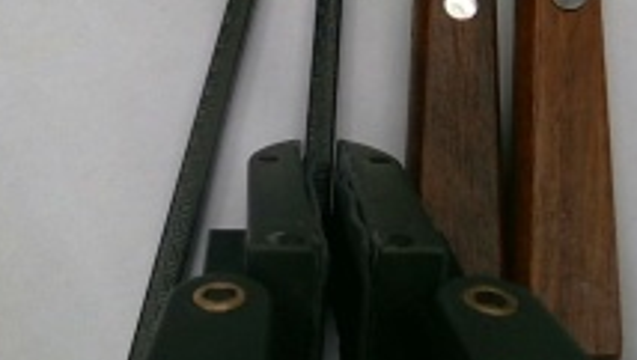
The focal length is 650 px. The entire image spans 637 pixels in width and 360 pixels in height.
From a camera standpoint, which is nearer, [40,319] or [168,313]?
[168,313]

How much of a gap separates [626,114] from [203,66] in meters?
0.077

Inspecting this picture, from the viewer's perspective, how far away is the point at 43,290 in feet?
0.348

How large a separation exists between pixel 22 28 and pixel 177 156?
4.1 cm

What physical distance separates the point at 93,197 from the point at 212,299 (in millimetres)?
54

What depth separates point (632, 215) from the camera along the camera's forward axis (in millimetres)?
117

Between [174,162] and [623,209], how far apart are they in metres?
0.078

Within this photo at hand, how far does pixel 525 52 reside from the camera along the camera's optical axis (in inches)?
4.55

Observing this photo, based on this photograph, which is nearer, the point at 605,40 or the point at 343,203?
the point at 343,203

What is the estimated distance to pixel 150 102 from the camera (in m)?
0.116

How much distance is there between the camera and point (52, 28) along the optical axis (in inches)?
4.71

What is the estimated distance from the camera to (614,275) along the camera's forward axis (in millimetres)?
102

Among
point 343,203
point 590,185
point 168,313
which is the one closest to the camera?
point 168,313

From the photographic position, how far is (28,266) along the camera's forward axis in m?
0.107

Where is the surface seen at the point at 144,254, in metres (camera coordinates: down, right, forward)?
(0.013, -0.030, 0.109)

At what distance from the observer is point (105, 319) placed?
4.15 inches

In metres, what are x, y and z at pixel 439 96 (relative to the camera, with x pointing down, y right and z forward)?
(-0.014, 0.020, 0.110)

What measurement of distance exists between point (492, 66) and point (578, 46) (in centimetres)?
1.5

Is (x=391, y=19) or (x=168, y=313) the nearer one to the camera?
(x=168, y=313)

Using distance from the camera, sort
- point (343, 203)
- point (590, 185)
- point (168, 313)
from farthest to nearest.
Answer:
point (590, 185) > point (343, 203) > point (168, 313)

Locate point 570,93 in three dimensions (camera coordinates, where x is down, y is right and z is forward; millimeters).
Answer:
(-14, 41, 111)

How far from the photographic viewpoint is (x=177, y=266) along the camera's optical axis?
108 millimetres

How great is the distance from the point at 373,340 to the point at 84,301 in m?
0.056
